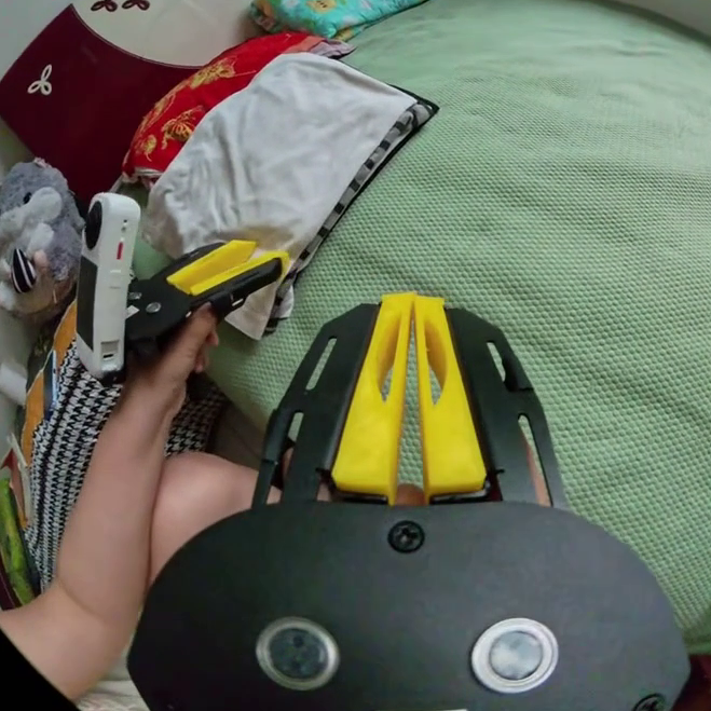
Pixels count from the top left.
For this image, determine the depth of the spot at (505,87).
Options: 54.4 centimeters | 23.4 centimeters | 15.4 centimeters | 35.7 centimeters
35.7 centimeters
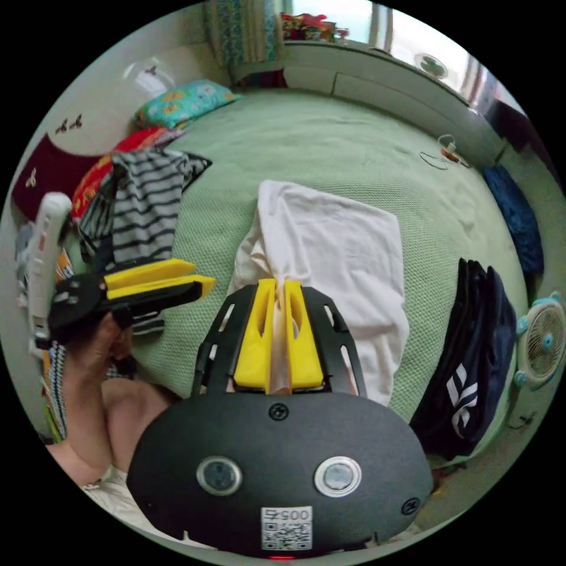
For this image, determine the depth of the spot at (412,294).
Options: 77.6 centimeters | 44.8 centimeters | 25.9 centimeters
25.9 centimeters
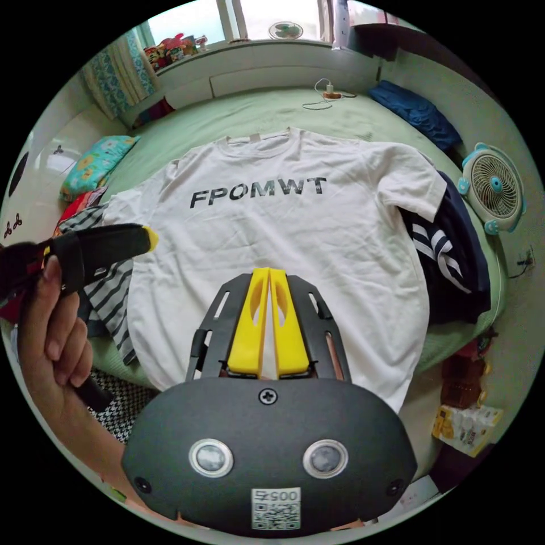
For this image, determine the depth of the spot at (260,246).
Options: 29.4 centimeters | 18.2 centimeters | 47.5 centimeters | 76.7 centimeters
29.4 centimeters
